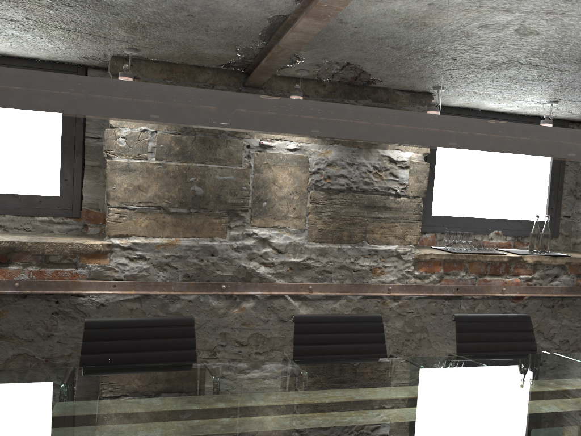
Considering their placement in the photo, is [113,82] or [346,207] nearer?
[113,82]

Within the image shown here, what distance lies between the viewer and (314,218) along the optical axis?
3.25 meters

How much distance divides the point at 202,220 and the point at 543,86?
86.5 inches

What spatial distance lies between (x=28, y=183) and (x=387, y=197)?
2.31 m

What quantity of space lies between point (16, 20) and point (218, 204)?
54.9 inches

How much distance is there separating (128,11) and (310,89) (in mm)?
1353

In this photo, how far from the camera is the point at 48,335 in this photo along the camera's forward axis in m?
2.89

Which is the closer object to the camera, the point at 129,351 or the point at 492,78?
the point at 129,351

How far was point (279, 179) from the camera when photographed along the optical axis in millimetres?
3176

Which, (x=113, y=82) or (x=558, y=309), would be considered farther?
(x=558, y=309)

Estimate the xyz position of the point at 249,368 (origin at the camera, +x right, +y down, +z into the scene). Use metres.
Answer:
(-0.17, 0.61, 2.06)

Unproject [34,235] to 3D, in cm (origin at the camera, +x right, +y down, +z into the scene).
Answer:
(-157, 11, 308)

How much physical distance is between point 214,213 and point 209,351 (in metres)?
0.86

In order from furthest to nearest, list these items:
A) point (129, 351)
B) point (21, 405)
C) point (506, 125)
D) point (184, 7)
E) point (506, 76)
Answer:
point (506, 76) > point (129, 351) > point (184, 7) > point (506, 125) > point (21, 405)

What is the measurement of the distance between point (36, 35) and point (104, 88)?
1.45 m

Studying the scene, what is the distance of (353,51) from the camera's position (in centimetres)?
250

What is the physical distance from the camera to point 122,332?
86.2 inches

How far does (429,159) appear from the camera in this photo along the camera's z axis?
3.83 meters

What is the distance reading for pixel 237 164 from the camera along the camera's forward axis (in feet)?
10.2

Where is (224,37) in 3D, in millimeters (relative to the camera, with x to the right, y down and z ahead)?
(-313, -860, 2402)

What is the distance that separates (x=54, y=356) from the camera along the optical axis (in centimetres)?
291

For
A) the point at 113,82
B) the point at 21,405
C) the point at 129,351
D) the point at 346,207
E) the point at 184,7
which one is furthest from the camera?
the point at 346,207

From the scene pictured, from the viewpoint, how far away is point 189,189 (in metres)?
3.03
